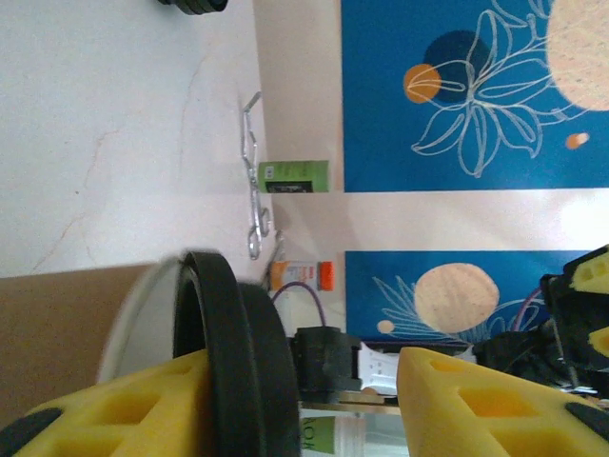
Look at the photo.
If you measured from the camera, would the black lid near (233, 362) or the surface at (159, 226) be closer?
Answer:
The black lid near (233, 362).
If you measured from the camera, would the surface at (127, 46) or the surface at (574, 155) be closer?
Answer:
The surface at (127, 46).
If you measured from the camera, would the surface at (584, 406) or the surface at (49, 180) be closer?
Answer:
The surface at (584, 406).
